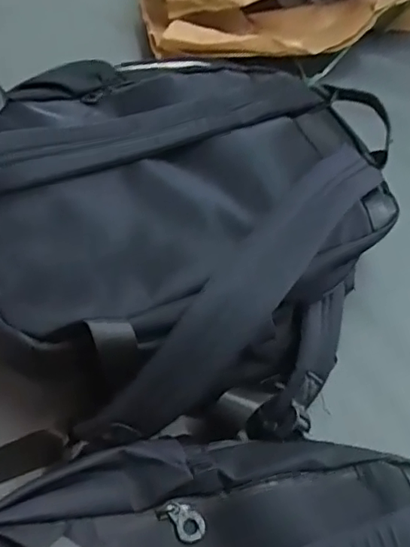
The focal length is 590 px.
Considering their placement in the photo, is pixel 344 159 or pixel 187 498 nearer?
pixel 187 498

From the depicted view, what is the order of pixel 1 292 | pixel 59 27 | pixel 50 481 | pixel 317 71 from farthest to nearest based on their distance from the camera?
pixel 59 27 → pixel 317 71 → pixel 1 292 → pixel 50 481

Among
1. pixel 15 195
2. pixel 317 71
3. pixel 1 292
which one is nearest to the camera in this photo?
pixel 1 292

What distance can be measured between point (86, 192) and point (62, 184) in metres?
0.02

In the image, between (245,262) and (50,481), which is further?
(245,262)

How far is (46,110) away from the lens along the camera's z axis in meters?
0.53

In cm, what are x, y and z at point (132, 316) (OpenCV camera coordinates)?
(-4.6, 2.8, 37.9)

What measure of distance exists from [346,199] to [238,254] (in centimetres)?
10.7

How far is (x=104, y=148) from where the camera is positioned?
18.65 inches

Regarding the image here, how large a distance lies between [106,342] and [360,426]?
0.23 m

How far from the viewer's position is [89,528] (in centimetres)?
34.3

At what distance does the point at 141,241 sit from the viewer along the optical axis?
426 mm

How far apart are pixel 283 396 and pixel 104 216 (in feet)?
0.62

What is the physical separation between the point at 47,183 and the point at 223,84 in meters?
0.22

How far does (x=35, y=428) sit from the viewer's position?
44.2 centimetres

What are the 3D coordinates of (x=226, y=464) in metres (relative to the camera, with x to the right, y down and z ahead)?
(0.014, 0.128, 0.393)

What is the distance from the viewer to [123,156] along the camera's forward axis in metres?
0.48

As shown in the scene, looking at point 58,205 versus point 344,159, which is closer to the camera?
point 58,205

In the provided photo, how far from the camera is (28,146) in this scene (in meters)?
0.45

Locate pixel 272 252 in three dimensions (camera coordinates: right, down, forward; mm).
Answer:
(46, -14, 408)

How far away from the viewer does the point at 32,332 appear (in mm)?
362

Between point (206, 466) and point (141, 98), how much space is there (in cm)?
34.1

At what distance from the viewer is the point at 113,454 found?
36.7 cm
